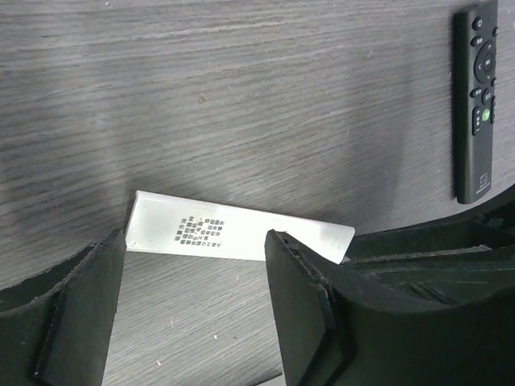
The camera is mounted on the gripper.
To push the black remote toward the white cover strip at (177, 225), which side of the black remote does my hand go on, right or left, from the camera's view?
Right
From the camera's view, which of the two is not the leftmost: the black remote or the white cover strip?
The black remote
